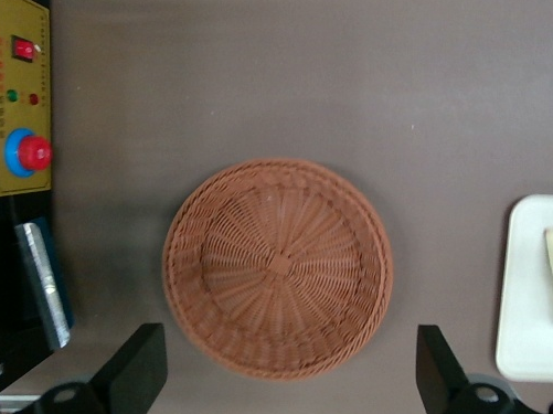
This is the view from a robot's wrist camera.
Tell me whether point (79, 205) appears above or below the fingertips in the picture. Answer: Above.
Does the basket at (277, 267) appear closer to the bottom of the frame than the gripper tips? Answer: No.
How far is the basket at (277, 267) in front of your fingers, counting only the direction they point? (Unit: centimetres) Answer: Approximately 40 centimeters.
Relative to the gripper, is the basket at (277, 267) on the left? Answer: Yes.
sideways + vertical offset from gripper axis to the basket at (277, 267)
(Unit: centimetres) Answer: Left: 5 centimeters; down: 12 centimeters.
